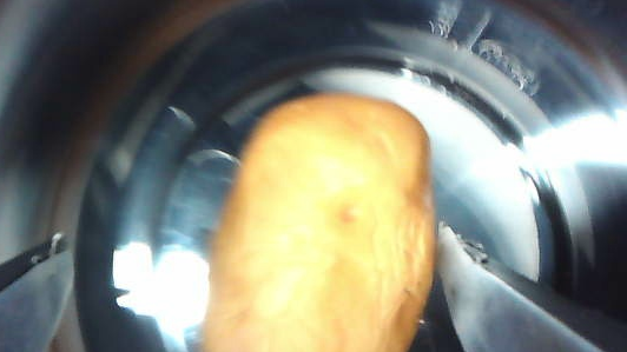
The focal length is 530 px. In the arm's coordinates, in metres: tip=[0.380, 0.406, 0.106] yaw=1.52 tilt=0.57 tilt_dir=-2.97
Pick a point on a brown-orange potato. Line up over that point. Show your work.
Brown-orange potato: at (327, 244)
Going straight down, the gripper lands at: (258, 250)
Offset right in the picture ~ 0.018 m
Offset up in the picture ~ 0.001 m
Picture right, in the arm's axes = (cos(yaw), sin(yaw)) = (cos(1.52), sin(1.52)) = (0.051, 0.999)
Picture up, in the arm's axes = (-sin(yaw), cos(yaw)) = (-0.999, 0.051)
Move = offset right * picture right + offset up * picture up = 0.018 * (0.051, 0.999) + 0.001 * (-0.999, 0.051) = (0.000, 0.018) m
New position = tip + move = (0.380, 0.406) + (0.000, 0.018) = (0.380, 0.424) m
Length of the move = sqrt(0.000**2 + 0.018**2) = 0.018 m
Lined up before moving (within 0.02 m)? 0.018 < 0.02, so yes
